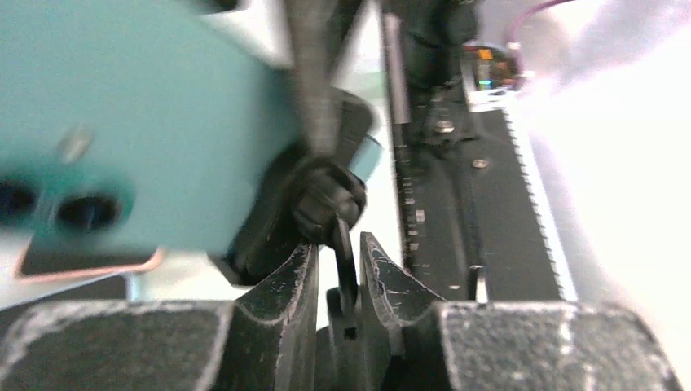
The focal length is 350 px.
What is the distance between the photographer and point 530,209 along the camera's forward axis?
1.080 feet

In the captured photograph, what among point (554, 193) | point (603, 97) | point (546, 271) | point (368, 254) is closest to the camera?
point (368, 254)

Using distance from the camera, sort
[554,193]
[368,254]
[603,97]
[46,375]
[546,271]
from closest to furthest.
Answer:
[46,375] → [368,254] → [546,271] → [554,193] → [603,97]

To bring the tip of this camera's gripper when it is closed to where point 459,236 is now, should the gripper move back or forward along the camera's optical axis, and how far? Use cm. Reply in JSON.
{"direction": "forward", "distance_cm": 17.6}

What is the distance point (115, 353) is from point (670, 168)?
1.480 ft

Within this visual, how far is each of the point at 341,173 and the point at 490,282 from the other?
23.1 centimetres

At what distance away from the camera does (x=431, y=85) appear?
39.6cm

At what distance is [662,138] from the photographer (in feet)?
1.149

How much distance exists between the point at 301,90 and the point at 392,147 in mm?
293

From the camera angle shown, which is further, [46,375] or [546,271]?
[546,271]

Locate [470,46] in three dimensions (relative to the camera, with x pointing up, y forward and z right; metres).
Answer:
(0.187, 0.433, 0.152)

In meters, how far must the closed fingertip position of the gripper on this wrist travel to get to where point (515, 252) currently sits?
0.225

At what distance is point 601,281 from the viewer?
11.56 inches

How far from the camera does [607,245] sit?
1.007 ft

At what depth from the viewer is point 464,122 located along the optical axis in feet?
1.238

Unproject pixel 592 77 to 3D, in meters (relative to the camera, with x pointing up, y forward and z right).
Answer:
(0.136, 0.396, 0.280)

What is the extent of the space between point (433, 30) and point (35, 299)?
456mm

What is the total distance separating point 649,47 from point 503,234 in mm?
310

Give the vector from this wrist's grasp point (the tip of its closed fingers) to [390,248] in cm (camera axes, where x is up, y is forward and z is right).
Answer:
(-3.1, 18.2, 4.3)

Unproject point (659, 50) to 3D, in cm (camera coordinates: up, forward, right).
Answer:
(16.9, 40.4, 36.2)

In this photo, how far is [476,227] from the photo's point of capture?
326 millimetres

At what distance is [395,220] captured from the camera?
34.5 cm

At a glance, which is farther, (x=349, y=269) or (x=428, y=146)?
(x=428, y=146)

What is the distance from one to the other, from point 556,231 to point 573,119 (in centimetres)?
13.8

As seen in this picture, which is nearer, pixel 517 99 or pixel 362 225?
pixel 362 225

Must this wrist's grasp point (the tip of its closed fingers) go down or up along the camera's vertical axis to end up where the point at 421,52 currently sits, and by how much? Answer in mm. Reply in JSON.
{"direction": "up", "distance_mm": 166}

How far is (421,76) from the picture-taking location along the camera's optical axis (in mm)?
390
